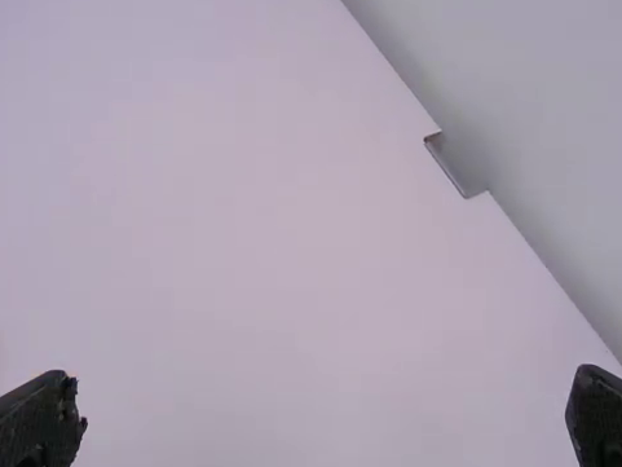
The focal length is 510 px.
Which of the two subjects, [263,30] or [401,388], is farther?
[263,30]

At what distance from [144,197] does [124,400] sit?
11.9 centimetres

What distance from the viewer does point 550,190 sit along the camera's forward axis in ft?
1.373

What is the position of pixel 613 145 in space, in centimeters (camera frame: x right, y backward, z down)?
(22.5, -36.9, -6.6)

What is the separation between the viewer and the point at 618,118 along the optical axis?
0.359 metres

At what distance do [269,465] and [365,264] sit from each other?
0.462 ft

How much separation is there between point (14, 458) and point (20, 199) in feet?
0.785

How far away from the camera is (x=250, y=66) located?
0.398 meters

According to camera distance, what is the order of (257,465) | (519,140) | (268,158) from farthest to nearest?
(519,140), (268,158), (257,465)

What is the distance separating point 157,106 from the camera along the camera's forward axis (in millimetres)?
347

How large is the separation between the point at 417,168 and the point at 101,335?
26.7 cm

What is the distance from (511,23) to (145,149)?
300 millimetres

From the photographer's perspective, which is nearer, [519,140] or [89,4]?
[89,4]

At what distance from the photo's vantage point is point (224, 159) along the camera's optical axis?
0.346 m

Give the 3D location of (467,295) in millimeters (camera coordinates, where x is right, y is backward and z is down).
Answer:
(114, -368, 45)

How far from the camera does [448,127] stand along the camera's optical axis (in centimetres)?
47.5

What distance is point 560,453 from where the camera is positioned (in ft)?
1.094

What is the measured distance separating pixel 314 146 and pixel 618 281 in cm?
26.4

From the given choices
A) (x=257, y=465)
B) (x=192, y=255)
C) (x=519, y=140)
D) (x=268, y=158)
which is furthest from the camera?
(x=519, y=140)

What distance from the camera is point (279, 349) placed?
29.6 cm

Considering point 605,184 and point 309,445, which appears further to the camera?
point 605,184

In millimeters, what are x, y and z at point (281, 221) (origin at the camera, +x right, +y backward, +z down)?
(-20, -339, -8)

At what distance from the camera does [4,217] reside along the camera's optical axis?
0.274 m
